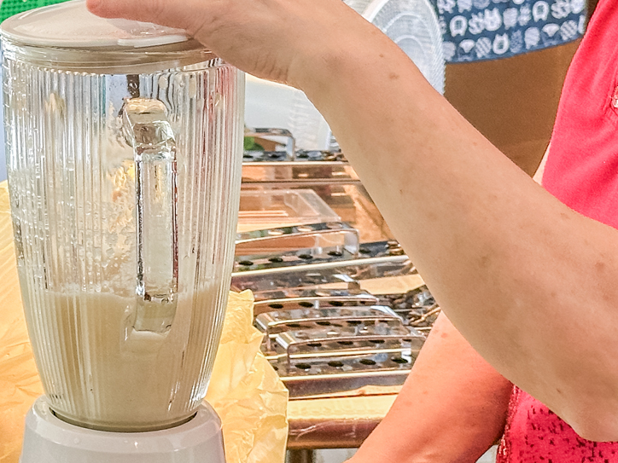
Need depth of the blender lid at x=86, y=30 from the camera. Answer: approx. 41.8 inches
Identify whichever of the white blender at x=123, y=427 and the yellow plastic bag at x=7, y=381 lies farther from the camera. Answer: the yellow plastic bag
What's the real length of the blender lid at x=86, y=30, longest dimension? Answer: approx. 4.0 inches
